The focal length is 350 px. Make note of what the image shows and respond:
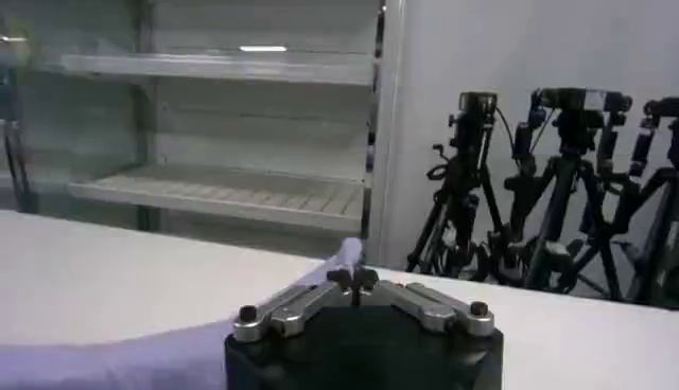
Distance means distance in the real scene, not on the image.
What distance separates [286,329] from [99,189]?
116.3cm

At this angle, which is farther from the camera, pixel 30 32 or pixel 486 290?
pixel 30 32

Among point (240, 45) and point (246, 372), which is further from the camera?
point (240, 45)

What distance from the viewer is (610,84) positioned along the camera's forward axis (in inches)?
47.85

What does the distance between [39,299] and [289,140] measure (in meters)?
0.950

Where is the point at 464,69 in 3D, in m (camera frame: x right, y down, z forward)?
(0.431, -0.474, 1.253)

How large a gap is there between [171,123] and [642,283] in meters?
1.630

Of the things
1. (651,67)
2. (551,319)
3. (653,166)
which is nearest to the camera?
(551,319)

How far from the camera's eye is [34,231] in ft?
1.861

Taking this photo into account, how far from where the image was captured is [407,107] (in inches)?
51.03

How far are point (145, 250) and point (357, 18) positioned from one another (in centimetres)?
98.2

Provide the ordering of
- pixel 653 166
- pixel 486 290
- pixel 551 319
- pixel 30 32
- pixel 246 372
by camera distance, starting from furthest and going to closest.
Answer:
1. pixel 653 166
2. pixel 30 32
3. pixel 486 290
4. pixel 551 319
5. pixel 246 372

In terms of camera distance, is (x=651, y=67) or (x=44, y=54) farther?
(x=651, y=67)

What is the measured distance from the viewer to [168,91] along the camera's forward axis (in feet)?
4.326

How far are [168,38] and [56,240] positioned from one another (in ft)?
3.338

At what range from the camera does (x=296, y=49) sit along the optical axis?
1.210 metres

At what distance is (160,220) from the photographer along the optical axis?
4.680 feet

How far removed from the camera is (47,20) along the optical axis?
0.960 m

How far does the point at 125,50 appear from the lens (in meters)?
1.216

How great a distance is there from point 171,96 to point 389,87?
822 mm

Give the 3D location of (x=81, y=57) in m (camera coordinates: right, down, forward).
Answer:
(-0.731, -0.400, 0.966)

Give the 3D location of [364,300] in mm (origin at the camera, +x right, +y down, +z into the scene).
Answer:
(10, 50, 179)

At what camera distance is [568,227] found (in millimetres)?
1186
